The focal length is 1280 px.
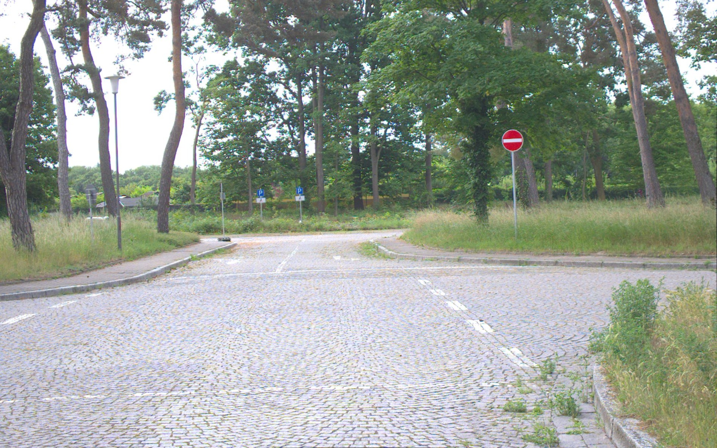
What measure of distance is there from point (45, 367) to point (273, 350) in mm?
2314

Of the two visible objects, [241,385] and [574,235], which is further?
[574,235]

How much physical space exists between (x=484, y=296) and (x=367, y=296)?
1.94 meters

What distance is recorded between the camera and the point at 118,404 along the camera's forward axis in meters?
9.88

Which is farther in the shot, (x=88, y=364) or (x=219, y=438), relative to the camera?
(x=88, y=364)

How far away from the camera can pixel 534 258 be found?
31.9 meters

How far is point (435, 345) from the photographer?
44.0 feet

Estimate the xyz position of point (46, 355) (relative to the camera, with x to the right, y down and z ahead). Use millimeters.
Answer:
(-3302, 1436, 13625)

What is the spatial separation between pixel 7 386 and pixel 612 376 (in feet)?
17.2

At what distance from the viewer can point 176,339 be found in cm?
1480

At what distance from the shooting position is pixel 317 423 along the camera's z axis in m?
8.82

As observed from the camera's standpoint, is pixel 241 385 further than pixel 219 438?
Yes

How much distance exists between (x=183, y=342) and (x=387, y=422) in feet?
18.6

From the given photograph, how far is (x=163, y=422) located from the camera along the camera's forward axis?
904 centimetres

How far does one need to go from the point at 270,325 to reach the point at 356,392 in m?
5.73

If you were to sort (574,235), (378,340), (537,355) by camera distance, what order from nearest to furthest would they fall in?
1. (537,355)
2. (378,340)
3. (574,235)

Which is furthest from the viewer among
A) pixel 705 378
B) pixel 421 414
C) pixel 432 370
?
pixel 432 370

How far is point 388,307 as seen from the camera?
59.7 feet

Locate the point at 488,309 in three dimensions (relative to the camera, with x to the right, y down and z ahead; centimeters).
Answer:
(182, 123, 1761)

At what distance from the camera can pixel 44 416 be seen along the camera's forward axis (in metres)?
9.58

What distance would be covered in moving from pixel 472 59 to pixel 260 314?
72.1 ft

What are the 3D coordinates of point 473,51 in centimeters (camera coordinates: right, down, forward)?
(335, -475, 3641)

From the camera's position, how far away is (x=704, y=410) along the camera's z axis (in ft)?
25.4
